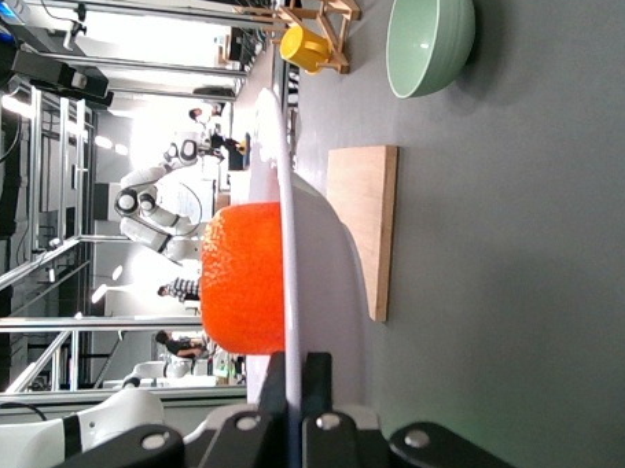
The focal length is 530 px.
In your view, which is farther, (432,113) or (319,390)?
(432,113)

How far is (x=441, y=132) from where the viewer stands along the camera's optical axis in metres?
0.567

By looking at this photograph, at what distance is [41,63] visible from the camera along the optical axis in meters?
0.647

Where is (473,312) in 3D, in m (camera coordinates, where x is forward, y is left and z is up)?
(0.493, -0.149, -0.072)

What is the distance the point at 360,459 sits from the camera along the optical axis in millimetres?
107

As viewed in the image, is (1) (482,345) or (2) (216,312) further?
(1) (482,345)

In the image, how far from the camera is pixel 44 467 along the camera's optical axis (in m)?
0.716

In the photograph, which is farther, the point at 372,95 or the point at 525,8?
the point at 372,95

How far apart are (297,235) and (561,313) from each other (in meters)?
0.274

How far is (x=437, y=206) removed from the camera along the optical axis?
57.1cm

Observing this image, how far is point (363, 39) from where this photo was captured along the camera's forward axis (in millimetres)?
861

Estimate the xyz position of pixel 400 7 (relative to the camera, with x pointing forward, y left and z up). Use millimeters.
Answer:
(558, -95, 245)

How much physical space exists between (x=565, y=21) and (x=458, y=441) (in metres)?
0.359

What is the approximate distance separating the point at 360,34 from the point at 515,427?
2.187 feet

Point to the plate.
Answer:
[272,158]

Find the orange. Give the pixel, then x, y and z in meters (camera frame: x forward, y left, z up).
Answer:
[243,277], at (0.184, 0.023, -0.015)

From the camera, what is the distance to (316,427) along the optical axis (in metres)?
0.119

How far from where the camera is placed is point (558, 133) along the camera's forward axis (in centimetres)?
37.7

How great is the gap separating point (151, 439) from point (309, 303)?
0.211 feet
